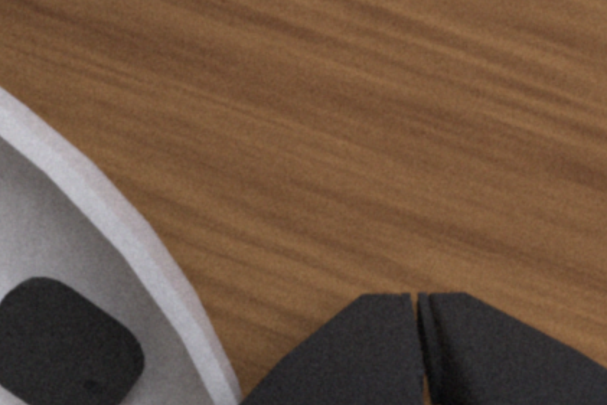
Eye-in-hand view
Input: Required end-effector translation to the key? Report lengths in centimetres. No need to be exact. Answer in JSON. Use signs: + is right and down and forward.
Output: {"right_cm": -7, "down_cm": 1, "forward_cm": 1}
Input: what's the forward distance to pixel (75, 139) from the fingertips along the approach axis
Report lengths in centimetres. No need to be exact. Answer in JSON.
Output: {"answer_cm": 2}
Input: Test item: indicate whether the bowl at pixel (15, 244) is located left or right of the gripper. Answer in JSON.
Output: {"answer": "left"}
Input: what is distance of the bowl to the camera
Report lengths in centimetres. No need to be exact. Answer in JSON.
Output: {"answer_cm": 12}
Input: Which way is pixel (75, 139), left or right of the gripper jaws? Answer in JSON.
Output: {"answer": "left"}
